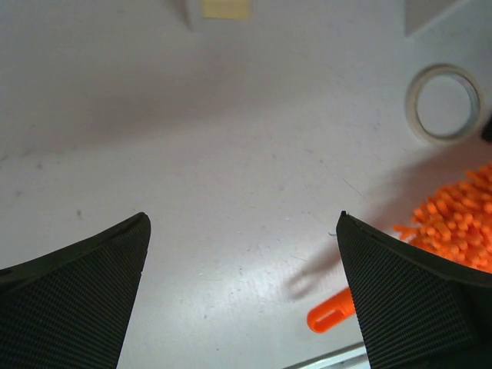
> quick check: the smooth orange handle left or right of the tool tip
right
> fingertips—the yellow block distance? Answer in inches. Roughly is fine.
approx. 10 inches
